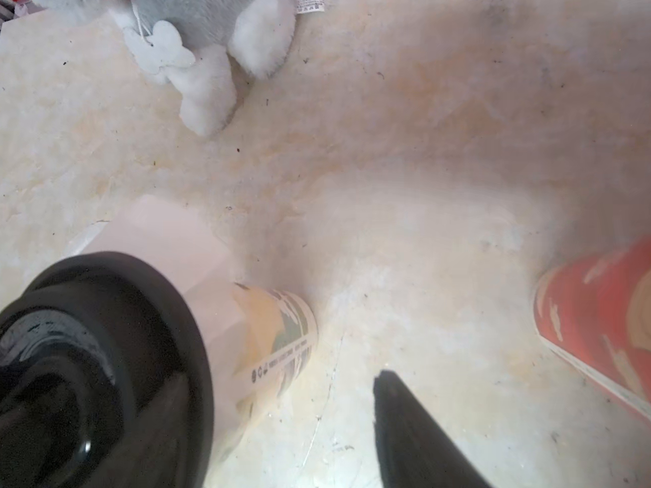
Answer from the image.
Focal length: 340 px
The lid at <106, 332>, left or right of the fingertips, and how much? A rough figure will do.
Left 5 centimeters.
